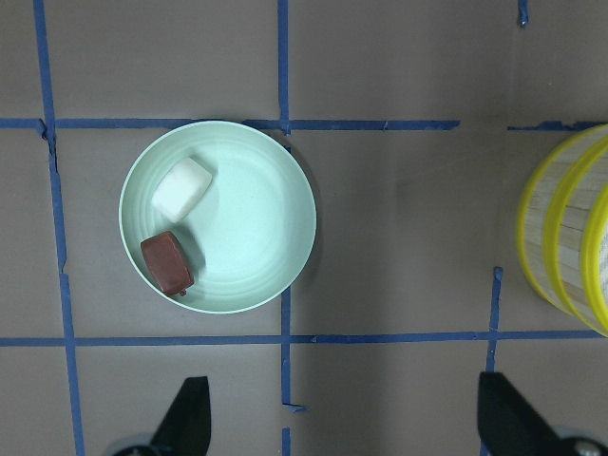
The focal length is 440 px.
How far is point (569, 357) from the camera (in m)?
0.542
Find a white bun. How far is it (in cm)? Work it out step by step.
Position in the image: (183, 188)
Opposite edges: (162, 215), (200, 164)
Size in pixels = sqrt((200 - 162)**2 + (215 - 164)**2) = 64 px
True size ~ 6.4 cm
Distance from the camera = focal length * true size / size in pixels = 440 * 6.4 / 64 = 44.0 cm
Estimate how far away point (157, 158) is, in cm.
45.1
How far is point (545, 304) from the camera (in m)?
0.522
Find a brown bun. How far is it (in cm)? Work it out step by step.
Position in the image: (167, 262)
Opposite edges: (154, 236), (182, 294)
Size in pixels = sqrt((182 - 154)**2 + (294 - 236)**2) = 64 px
True size ~ 6.7 cm
Distance from the camera = focal length * true size / size in pixels = 440 * 6.7 / 64 = 46.1 cm
